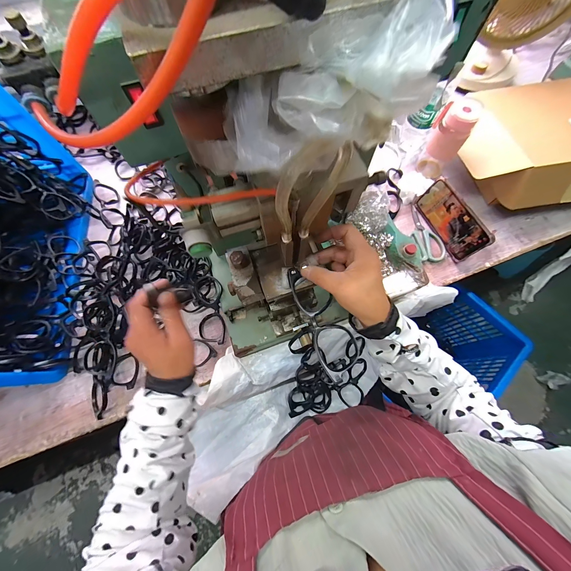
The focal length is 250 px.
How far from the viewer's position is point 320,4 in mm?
80

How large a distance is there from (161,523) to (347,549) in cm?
20.1

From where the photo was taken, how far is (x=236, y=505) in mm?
253

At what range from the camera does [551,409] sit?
1.11 metres

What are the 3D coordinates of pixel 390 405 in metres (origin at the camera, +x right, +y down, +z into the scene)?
(0.224, 0.257, 0.525)

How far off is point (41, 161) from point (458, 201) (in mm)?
864

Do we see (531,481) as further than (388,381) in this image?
No

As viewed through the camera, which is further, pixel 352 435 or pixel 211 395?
pixel 211 395

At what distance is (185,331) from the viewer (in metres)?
0.28

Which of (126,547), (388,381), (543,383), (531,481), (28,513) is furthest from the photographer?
(543,383)

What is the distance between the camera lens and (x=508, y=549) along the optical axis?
0.16 metres

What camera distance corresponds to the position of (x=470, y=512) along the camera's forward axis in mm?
187

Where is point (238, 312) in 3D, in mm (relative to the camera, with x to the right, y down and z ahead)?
(-84, 48, 441)

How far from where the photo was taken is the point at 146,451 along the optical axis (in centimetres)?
26.8

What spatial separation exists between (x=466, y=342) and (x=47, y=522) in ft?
6.11

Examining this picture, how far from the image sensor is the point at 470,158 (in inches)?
20.38

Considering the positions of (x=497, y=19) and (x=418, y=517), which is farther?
(x=497, y=19)

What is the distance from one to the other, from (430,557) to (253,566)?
0.430 feet

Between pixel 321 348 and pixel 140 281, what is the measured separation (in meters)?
0.37

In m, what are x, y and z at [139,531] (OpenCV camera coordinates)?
(-0.147, 0.248, 0.248)

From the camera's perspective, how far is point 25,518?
953 mm

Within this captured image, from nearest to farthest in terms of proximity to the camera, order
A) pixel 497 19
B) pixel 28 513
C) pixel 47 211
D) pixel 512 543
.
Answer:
pixel 512 543 → pixel 47 211 → pixel 497 19 → pixel 28 513

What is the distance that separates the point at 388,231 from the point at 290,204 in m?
0.34
